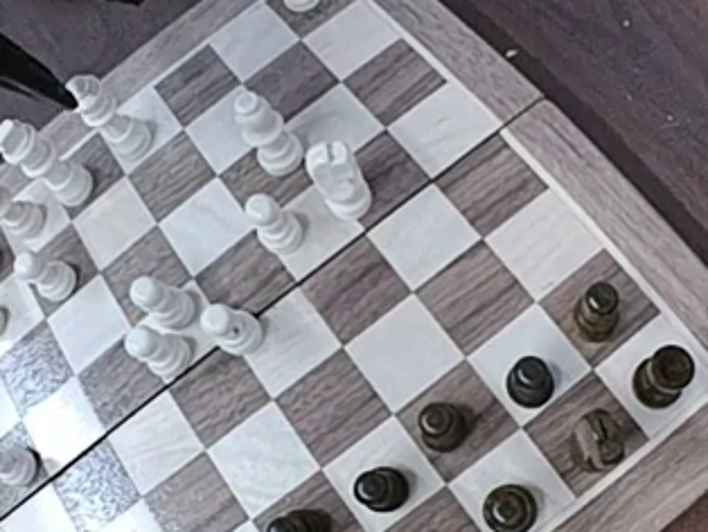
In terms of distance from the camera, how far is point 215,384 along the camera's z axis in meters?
0.269

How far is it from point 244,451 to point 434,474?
6.6 centimetres

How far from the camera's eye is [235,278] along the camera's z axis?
28.0 cm

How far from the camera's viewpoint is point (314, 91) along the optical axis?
300 millimetres

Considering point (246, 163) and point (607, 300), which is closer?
point (607, 300)

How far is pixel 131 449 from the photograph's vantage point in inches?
10.56

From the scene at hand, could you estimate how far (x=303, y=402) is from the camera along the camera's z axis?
10.23 inches

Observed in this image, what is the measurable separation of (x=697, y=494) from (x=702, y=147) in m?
0.138

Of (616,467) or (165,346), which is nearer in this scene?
(616,467)

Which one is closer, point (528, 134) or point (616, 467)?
point (616, 467)

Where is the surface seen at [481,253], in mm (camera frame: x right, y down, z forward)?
(44, -4, 263)

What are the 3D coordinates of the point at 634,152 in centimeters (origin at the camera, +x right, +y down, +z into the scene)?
(11.1, -4.6, 28.9)

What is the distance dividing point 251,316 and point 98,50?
18.8 cm

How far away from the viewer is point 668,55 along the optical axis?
11.77 inches

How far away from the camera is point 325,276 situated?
0.273 meters

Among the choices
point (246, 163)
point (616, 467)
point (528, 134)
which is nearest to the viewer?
point (616, 467)

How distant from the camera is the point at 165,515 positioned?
0.844 feet

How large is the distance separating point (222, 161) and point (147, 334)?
81 millimetres

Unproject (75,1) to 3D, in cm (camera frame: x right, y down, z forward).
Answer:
(-15.2, -14.7, 38.6)

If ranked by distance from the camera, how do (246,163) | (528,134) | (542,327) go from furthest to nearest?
(246,163), (528,134), (542,327)

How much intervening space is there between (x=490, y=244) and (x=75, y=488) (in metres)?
0.178

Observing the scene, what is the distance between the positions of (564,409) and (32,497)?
0.661ft

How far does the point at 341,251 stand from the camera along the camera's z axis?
274mm
